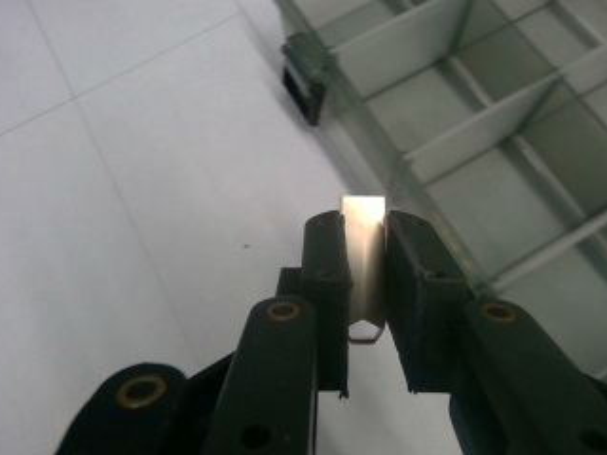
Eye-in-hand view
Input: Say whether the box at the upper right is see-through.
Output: Yes, it's clear.
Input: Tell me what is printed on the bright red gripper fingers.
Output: The gripper fingers are black, not red.
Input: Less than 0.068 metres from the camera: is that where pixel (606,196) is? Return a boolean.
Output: false
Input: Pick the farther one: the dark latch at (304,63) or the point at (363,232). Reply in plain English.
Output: The dark latch is the more distant one.
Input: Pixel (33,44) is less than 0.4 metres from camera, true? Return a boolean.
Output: true
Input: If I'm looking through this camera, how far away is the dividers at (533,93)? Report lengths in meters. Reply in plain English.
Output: Maybe 0.138 metres.
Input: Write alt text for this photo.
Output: A black gripper holds a small shiny metal object above a white surface beside a clear compartmented box.
